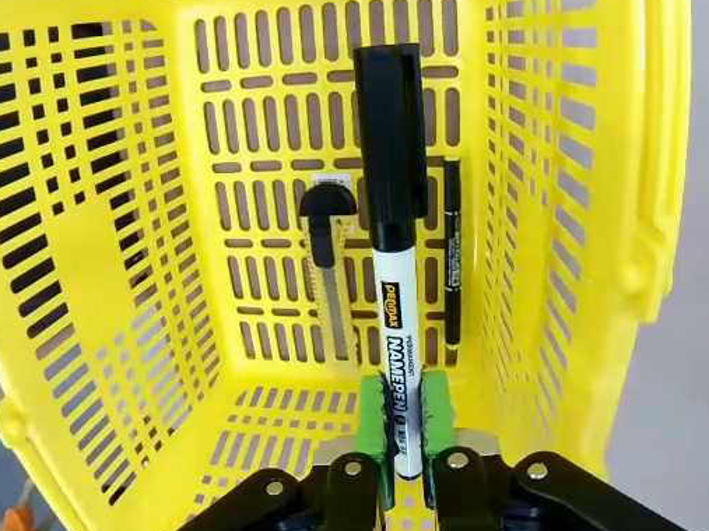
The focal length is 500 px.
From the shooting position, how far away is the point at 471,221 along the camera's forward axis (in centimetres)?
31.2

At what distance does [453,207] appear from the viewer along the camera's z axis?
303 mm

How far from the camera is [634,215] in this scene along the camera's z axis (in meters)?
0.113

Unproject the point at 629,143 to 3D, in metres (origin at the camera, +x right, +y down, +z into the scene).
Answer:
(0.067, -0.030, 0.108)

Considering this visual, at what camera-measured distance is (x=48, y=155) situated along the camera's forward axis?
0.212 meters

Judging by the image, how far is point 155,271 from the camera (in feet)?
0.988

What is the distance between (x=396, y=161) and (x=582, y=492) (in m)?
0.085

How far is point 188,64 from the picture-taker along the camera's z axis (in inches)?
11.89

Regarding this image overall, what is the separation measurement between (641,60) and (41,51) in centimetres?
24.2

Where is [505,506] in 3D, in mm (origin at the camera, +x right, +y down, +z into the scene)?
(33, 53, 99)

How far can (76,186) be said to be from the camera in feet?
0.757

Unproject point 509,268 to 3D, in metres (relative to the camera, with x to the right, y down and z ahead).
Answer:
(0.078, 0.002, 0.245)

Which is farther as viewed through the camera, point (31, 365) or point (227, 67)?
point (227, 67)

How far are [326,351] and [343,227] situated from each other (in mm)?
102

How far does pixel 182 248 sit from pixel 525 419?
0.238 metres

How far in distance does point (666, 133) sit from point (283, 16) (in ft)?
0.816

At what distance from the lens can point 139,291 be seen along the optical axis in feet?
0.939

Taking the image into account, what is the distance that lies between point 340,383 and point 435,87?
226 mm

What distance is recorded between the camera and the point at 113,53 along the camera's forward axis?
0.243m

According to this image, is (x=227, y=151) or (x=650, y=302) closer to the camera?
(x=650, y=302)

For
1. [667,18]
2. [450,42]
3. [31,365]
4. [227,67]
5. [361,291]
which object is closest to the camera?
[667,18]

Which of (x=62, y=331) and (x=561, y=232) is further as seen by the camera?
(x=62, y=331)

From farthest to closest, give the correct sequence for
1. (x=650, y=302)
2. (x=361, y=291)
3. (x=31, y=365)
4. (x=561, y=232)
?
1. (x=361, y=291)
2. (x=31, y=365)
3. (x=561, y=232)
4. (x=650, y=302)
